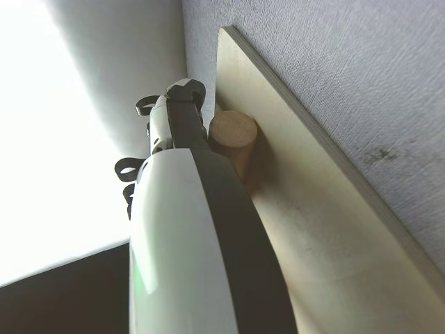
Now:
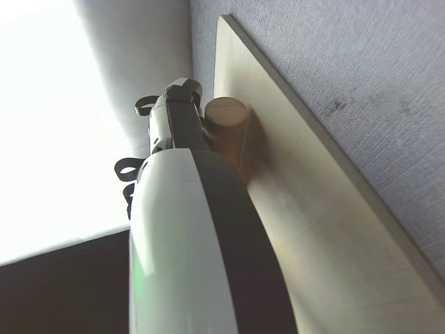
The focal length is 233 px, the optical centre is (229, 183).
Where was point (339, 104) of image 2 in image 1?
[387, 153]
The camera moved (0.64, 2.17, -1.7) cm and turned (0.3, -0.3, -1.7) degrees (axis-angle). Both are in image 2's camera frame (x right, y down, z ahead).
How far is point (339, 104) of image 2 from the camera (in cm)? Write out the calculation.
In image 1: (387, 153)
Lens distortion: small
With the camera's turn undone = (387, 153) rotated by (-0.3, 0.3, 1.7) degrees = (389, 159)
Shift in y = 159 - 104 = 55 px
Pixels from centre = 159 - 183 = -24 px
Depth = (focal length * move down - pixels from centre * move ahead) / shift = (233 * 2.17 - (-24) * (-1.7)) / 55 = (505.61 - 40.8) / 55 = 464.81 / 55 = 8.5 cm
